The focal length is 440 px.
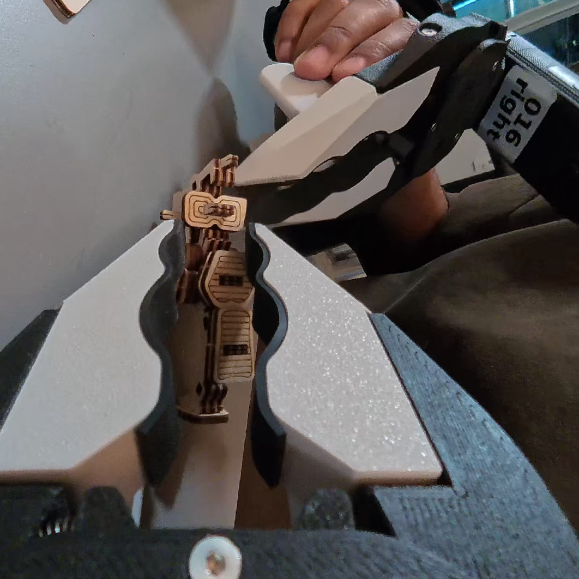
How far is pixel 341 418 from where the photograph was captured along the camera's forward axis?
0.075 meters

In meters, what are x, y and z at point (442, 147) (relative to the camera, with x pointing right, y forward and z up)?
(0.079, 0.248, 0.078)

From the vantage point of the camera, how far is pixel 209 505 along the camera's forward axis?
16.5cm

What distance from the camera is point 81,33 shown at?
14.6cm

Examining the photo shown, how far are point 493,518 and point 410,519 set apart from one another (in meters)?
0.011

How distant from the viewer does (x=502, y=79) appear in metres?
0.238

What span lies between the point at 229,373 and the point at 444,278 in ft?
0.797

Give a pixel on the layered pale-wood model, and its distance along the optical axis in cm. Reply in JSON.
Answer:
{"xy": [211, 309], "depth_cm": 13.9}

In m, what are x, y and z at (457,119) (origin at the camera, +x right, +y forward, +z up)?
(0.082, 0.234, 0.087)

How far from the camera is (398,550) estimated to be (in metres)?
0.056

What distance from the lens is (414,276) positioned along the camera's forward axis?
0.371 meters

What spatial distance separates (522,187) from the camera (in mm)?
407

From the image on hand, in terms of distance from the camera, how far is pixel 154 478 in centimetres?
7.6

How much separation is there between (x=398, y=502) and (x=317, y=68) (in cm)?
17.8
